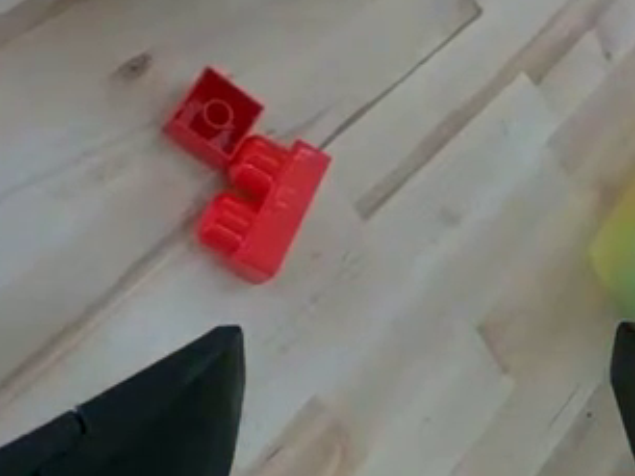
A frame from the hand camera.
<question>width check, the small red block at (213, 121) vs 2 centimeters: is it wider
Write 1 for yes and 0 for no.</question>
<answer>1</answer>
